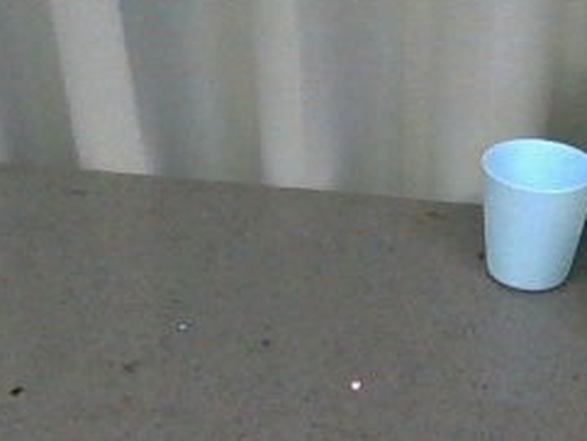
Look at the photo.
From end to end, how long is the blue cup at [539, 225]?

10.5 cm

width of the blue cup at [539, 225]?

6.5 cm

